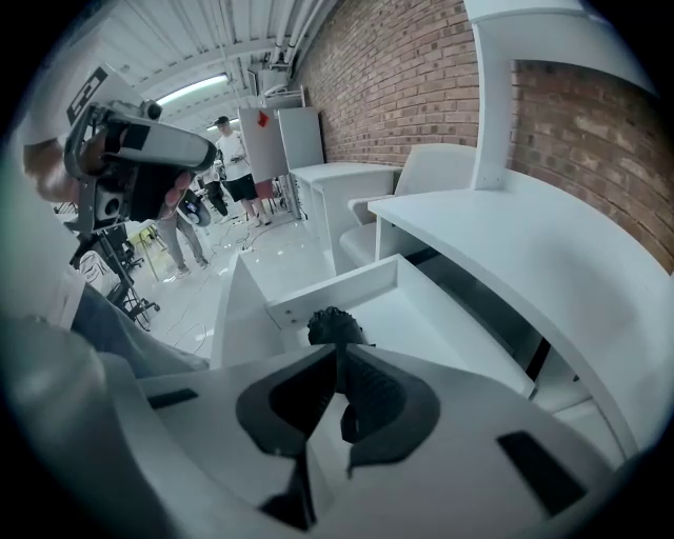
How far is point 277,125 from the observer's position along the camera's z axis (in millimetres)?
1416

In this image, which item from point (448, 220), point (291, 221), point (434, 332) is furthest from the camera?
point (291, 221)

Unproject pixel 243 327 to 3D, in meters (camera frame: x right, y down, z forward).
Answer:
(-0.115, 0.072, 0.169)

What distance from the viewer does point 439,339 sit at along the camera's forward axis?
0.874ft

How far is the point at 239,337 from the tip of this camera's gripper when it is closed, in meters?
0.114

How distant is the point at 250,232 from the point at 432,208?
2.499 metres

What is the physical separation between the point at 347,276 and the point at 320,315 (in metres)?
0.098

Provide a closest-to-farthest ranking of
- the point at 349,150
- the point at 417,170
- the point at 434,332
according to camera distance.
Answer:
the point at 434,332
the point at 417,170
the point at 349,150

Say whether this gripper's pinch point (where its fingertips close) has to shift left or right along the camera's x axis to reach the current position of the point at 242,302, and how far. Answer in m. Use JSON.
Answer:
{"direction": "left", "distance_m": 0.121}

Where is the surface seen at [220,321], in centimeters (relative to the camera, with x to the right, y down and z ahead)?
(-12.0, 5.4, 13.5)

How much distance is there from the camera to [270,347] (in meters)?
0.222

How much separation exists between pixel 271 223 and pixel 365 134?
1806 millimetres

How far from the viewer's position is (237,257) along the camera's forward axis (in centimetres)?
22.4

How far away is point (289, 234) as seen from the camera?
1.923 m

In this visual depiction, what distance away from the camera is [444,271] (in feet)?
1.278

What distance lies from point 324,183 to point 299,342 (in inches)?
29.30

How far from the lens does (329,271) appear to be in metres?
1.309

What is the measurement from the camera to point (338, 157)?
1.645 metres

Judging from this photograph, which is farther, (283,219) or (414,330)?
(283,219)

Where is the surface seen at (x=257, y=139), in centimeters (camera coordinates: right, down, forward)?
(-87.8, -137.4, 132.6)

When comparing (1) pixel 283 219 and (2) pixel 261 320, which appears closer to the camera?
(2) pixel 261 320

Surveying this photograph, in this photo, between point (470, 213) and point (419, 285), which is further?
point (419, 285)

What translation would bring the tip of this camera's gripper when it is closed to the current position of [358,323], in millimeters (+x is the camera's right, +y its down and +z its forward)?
(46, 63, 217)

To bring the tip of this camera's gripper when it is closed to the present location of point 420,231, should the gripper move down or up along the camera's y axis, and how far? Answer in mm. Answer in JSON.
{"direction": "up", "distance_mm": 100}

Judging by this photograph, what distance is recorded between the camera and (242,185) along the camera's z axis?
187.5 cm

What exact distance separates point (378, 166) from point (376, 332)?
1.030m

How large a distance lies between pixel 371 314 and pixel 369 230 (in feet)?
2.025
